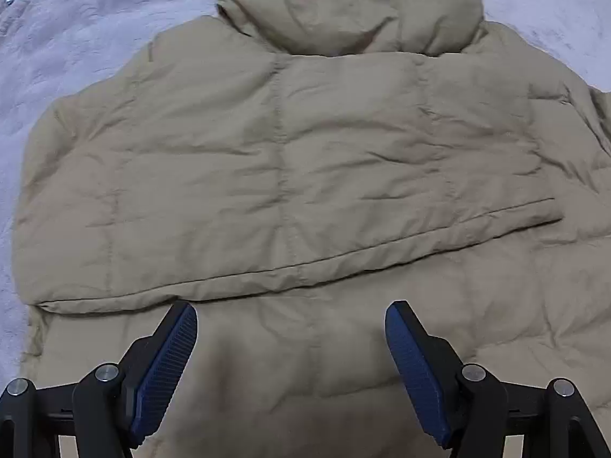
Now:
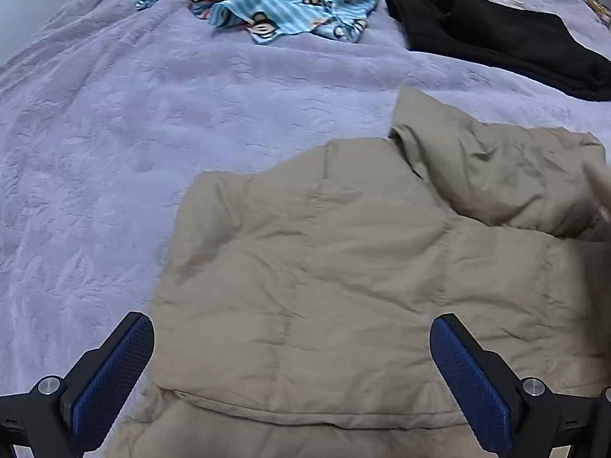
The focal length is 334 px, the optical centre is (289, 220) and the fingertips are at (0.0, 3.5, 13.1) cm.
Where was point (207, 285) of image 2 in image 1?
[49, 194]
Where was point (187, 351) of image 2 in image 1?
[36, 258]
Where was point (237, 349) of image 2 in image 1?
[75, 239]
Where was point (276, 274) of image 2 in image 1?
[104, 162]
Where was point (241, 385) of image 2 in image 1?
[83, 274]
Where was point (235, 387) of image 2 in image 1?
[78, 278]
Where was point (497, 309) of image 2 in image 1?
[357, 132]
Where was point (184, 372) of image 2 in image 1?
[38, 280]
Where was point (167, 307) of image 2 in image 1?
[21, 226]
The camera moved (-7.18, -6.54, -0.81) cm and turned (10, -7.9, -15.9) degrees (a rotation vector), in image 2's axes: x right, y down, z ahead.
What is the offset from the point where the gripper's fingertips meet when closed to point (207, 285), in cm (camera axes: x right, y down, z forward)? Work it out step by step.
Match in image 1: (49, 194)
Lens distortion: too large to triangulate
Estimated depth ≈ 20.4 cm
Right of the camera ≈ -5.2 cm
Down from the camera ≈ 4.1 cm
Offset = (right, down, depth) - fingertips = (-5.2, 4.1, 20.4) - (0.0, 3.5, 13.1) = (-5.2, 0.6, 7.3) cm
Would closing now pinch that exact spot? no
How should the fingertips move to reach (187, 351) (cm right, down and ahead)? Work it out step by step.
Match in image 1: (36, 258)
Lens distortion: too large to triangulate
Estimated depth ≈ 18.3 cm
Right of the camera ≈ -6.1 cm
Down from the camera ≈ 7.9 cm
Offset = (right, down, depth) - fingertips = (-6.1, 7.9, 18.3) - (0.0, 3.5, 13.1) = (-6.1, 4.4, 5.2) cm
Would closing now pinch that exact spot? no
